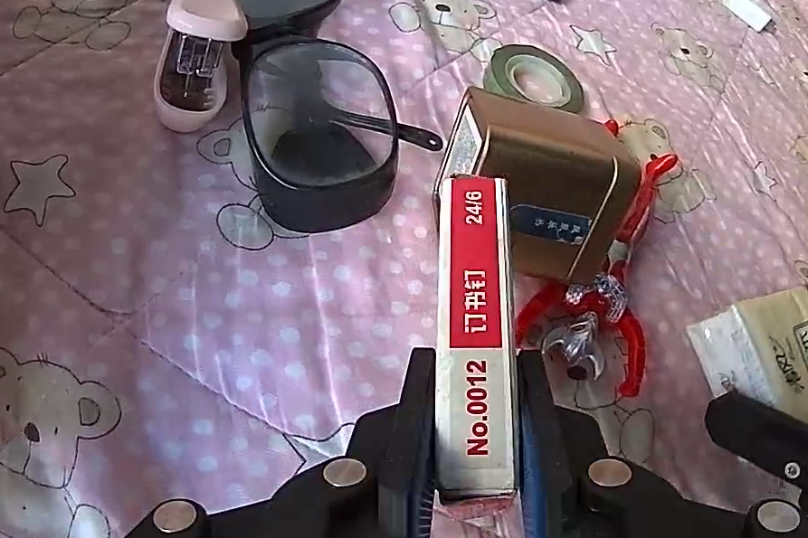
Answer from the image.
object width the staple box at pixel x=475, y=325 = 1.4 centimetres
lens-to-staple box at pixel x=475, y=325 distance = 10.3 centimetres
